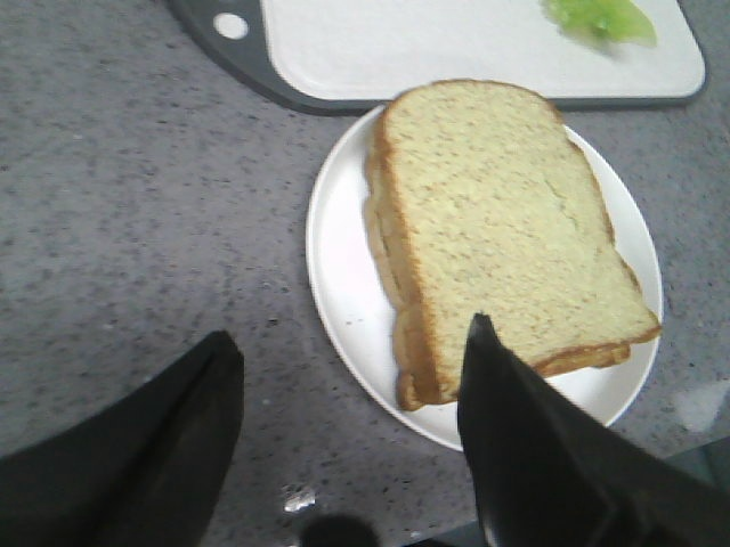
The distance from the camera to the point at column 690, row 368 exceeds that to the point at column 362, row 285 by 4.2 cm.
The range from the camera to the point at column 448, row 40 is 32.5 cm.
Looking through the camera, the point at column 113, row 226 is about 23.7 cm away.
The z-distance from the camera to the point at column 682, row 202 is 34.1 cm.
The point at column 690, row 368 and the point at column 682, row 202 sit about 10.3 cm from each other.
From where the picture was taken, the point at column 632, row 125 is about 35.2 cm away.
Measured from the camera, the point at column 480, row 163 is 25.5 cm away.
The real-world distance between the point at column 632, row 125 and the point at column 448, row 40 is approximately 12.9 cm.
